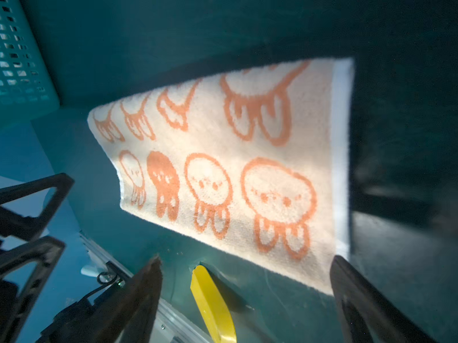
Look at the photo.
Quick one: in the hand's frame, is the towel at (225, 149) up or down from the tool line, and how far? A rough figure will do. 4 centimeters up.
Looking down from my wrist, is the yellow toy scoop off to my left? Yes.
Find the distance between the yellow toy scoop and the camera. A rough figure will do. Approximately 21 centimeters.
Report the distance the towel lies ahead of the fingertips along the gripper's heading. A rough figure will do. Approximately 6 centimeters.
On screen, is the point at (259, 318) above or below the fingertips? Below.
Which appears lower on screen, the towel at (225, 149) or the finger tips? The finger tips.
